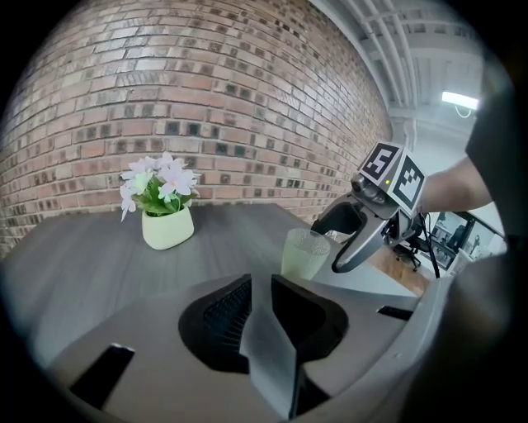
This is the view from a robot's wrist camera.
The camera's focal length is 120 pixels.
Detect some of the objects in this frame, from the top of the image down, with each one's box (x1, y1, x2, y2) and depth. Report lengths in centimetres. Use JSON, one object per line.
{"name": "white flower pot", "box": [142, 207, 194, 250], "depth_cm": 23.3}
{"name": "translucent green cup", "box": [281, 228, 330, 280], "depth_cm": 17.7}

